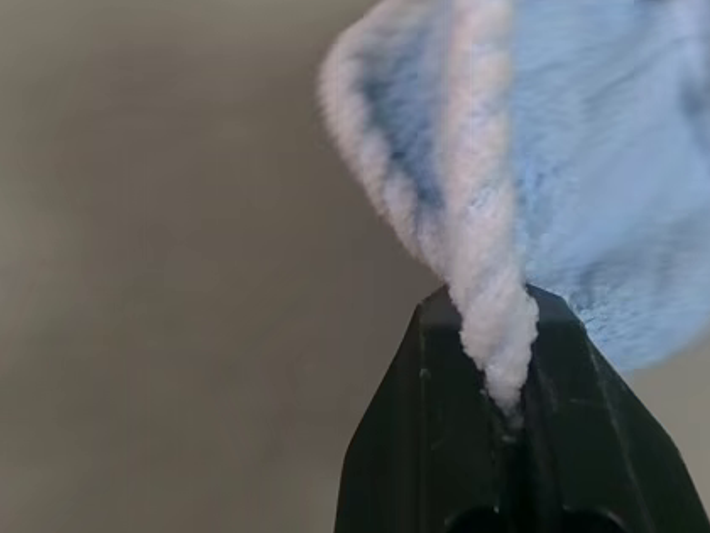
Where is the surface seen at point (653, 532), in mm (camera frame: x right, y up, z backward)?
(26, -23, -56)

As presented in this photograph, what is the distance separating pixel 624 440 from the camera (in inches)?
2.47

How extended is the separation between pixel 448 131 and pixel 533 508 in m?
0.040

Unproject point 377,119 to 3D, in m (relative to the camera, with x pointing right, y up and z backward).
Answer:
(0.003, 0.019, -0.087)

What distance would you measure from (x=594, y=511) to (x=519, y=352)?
1.7 centimetres

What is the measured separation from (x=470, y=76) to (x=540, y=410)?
0.118 feet

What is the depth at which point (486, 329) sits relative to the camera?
0.069 meters

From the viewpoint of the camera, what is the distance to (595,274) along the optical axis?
12.1 centimetres

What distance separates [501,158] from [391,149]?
0.018 meters

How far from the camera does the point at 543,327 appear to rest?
7.1 cm

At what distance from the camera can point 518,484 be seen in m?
0.067

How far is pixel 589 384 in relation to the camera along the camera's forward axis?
66mm

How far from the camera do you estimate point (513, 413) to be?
69mm

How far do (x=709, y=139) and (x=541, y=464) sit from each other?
133 mm

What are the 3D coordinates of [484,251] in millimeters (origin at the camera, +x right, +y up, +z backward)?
(14, 2, -71)

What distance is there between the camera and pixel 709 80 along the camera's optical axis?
0.159 metres

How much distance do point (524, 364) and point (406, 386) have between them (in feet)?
0.041

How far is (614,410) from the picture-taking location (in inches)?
2.57
